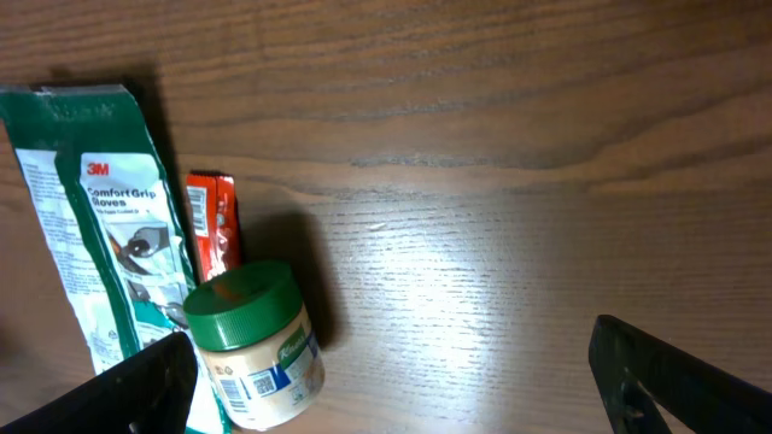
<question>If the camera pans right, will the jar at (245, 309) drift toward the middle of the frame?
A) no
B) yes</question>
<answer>A</answer>
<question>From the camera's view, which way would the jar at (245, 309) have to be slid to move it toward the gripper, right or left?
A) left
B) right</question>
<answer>B</answer>
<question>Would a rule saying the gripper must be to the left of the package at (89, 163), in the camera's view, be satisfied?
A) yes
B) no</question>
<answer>B</answer>
